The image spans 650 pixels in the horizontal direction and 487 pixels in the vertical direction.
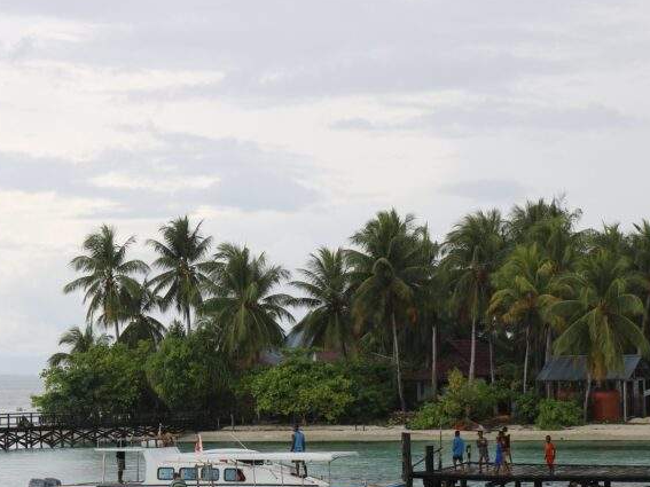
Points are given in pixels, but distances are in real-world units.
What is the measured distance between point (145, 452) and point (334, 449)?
103ft

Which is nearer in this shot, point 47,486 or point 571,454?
point 47,486

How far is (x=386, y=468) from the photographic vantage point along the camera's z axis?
220ft

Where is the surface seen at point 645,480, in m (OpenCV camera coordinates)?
(11.02, 8.15, 47.41)

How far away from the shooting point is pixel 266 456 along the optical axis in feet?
152

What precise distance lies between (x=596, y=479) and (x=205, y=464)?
13.7 meters

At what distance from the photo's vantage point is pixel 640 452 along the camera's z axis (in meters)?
72.3

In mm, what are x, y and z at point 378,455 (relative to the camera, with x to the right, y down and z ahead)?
(2938, 11566, 75207)

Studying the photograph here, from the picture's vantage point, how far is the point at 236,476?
4751 cm

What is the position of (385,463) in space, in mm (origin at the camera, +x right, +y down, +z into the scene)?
(3071, 11127, 69713)

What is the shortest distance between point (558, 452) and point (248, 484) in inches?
1192

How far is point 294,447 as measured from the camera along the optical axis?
50.7 m

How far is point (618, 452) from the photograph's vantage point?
238ft

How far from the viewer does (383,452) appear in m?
77.6

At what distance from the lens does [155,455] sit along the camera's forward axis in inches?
1938

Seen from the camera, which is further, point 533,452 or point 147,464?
point 533,452

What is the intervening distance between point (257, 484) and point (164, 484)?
13.2 feet

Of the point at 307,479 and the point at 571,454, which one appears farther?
the point at 571,454

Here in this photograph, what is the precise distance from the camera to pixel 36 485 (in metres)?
53.5

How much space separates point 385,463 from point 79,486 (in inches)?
861

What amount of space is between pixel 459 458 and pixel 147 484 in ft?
38.5
